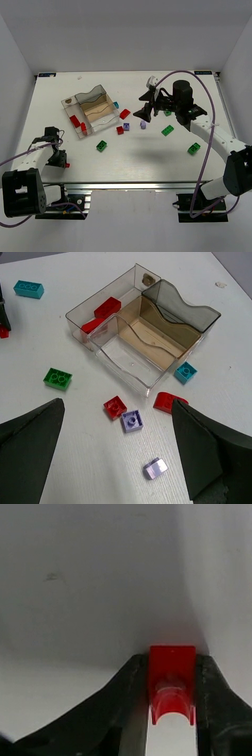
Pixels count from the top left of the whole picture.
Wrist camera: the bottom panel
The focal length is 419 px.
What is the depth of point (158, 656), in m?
0.14
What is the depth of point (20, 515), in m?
0.12
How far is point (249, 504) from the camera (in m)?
0.12
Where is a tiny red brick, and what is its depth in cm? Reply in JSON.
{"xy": [170, 665], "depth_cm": 13.7}
